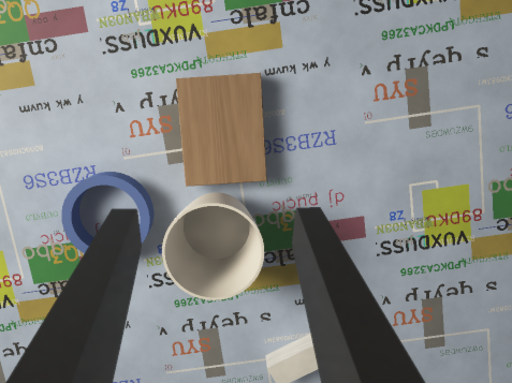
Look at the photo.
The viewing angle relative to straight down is 13 degrees.
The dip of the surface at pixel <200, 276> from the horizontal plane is 84 degrees.
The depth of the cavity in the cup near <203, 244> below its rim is 8 cm.
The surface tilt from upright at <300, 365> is 90 degrees.
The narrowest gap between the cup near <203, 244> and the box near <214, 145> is 1 cm.
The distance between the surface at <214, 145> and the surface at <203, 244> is 12 cm.
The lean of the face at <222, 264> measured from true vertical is 8 degrees.
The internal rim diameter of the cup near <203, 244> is 9 cm.
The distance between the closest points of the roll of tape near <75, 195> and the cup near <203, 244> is 3 cm.
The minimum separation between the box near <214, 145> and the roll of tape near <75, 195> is 5 cm.
